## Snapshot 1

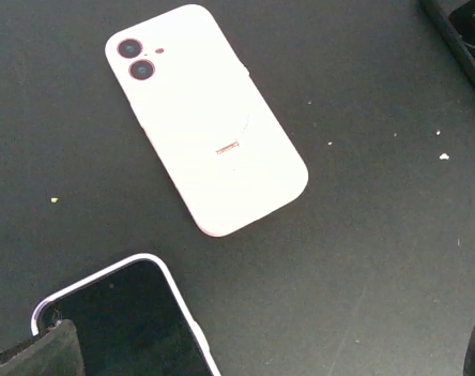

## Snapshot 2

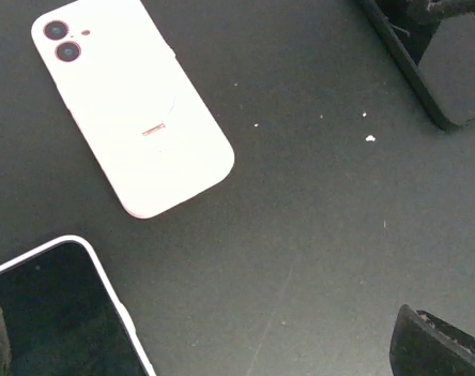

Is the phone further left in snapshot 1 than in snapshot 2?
no
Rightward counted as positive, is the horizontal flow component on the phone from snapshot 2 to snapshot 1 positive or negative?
positive
